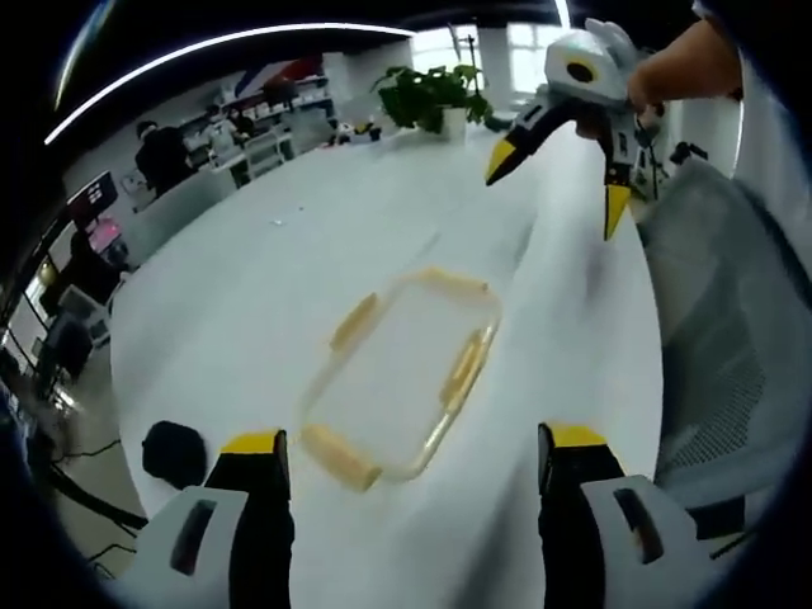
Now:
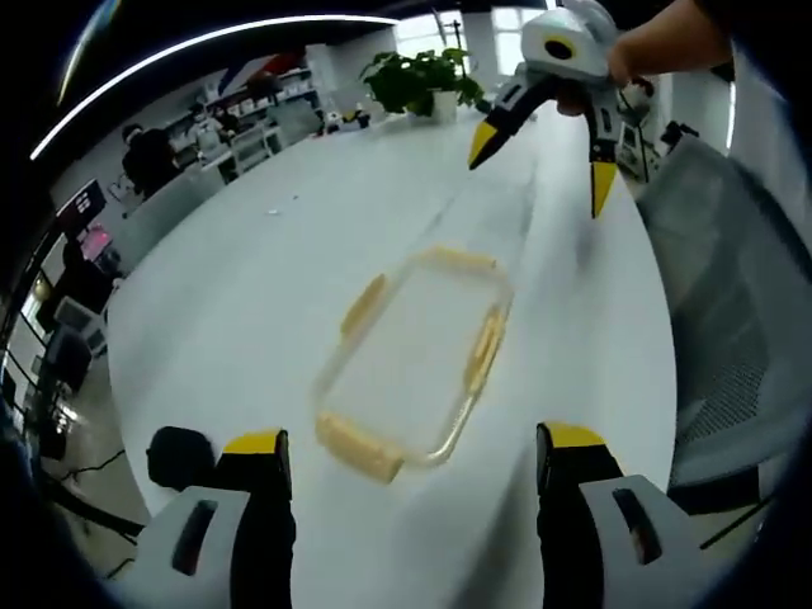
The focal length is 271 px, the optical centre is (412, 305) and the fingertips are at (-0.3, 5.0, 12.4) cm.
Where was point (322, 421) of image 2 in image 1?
[307, 431]
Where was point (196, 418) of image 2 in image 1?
[192, 415]
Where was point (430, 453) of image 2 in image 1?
[406, 466]
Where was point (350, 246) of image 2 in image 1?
[349, 262]
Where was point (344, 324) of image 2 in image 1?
[333, 340]
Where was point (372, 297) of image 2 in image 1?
[362, 315]
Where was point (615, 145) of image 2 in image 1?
[631, 168]
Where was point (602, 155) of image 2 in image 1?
[617, 178]
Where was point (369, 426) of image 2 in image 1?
[351, 438]
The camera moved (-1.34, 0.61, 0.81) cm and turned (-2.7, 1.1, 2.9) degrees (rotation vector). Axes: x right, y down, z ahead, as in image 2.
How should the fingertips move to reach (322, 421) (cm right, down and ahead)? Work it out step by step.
In image 1: (307, 431)
Lens distortion: too large to triangulate
Depth ≈ 16.6 cm
Right of the camera ≈ -6.2 cm
Down from the camera ≈ 8.0 cm
From the fingertips = (right, down, depth) - fingertips = (-6.2, 8.0, 16.6) - (-0.3, 5.0, 12.4) = (-5.9, 3.0, 4.2) cm
Between the fingers? no
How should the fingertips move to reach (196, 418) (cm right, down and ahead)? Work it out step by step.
In image 1: (192, 415)
Lens distortion: too large to triangulate
Depth ≈ 18.0 cm
Right of the camera ≈ -20.9 cm
Down from the camera ≈ 10.9 cm
From the fingertips = (right, down, depth) - fingertips = (-20.9, 10.9, 18.0) - (-0.3, 5.0, 12.4) = (-20.6, 5.9, 5.6) cm
Between the fingers? no
